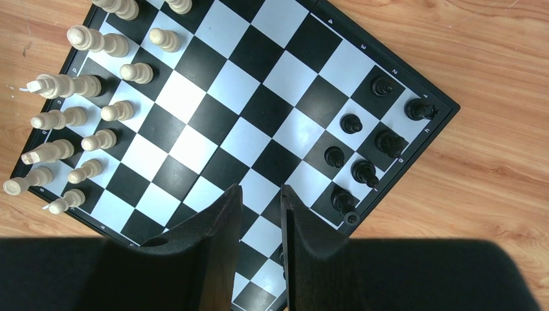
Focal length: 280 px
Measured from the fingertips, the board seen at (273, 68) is 11 cm away.
